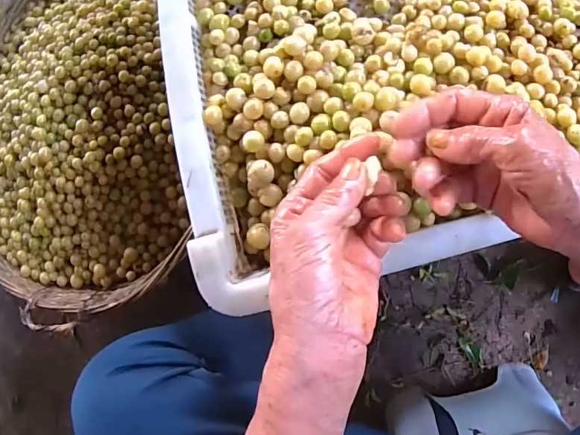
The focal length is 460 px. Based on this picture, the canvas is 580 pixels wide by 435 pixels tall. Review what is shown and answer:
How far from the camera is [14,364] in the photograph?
31.52 inches

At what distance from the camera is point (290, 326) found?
0.23 metres

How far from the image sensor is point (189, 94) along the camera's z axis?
1.173 feet

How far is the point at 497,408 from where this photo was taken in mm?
508

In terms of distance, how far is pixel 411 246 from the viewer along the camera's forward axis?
32.8 centimetres

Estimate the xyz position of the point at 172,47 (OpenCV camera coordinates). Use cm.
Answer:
(-10.6, -14.2, 36.2)

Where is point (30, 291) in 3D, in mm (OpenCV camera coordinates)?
(-378, 91, 569)

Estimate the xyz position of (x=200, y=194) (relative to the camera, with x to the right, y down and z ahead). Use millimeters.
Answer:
(-70, -18, 351)

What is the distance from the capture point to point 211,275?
0.32 meters

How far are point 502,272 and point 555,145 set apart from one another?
1.632 ft

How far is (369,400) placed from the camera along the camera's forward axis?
0.69 metres

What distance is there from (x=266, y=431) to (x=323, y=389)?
0.04 metres

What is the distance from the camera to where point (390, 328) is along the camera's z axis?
0.68 metres

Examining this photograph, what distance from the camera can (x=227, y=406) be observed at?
0.29 metres
